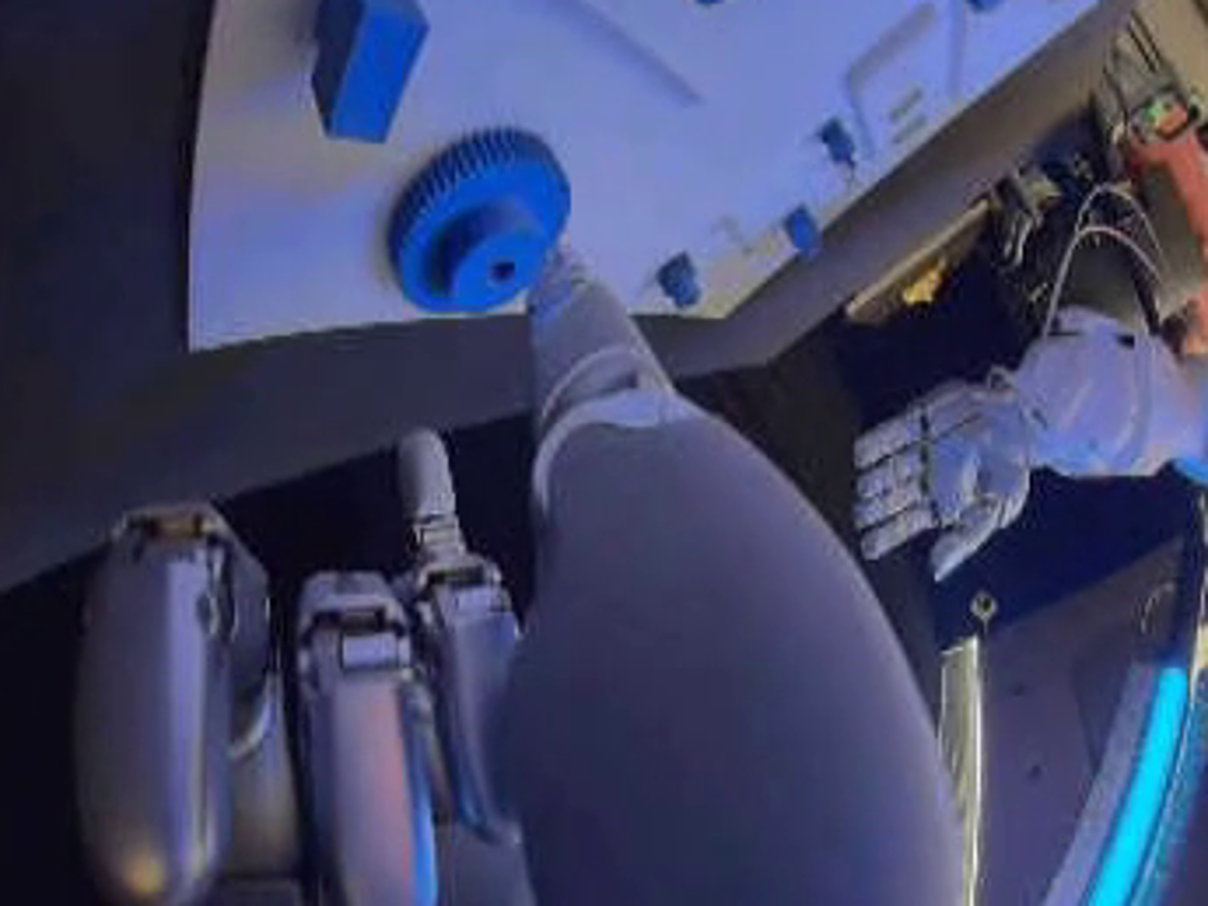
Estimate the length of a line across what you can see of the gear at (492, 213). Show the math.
Actual size ≈ 5.7 cm
Edge pixels: (407, 299), (551, 155)
Apparent size = √((551 - 407)² + (299 - 155)²) = 204 px
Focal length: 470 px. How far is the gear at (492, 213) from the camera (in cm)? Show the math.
Depth = focal length · actual size / apparent size = 470 · 5.7 / 204 = 13.1 cm
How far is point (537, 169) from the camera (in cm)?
12.3
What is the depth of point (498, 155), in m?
0.11
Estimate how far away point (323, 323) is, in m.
0.14
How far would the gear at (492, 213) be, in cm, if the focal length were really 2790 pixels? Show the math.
Depth = focal length · actual size / apparent size = 2790 · 5.7 / 204 = 78.0 cm
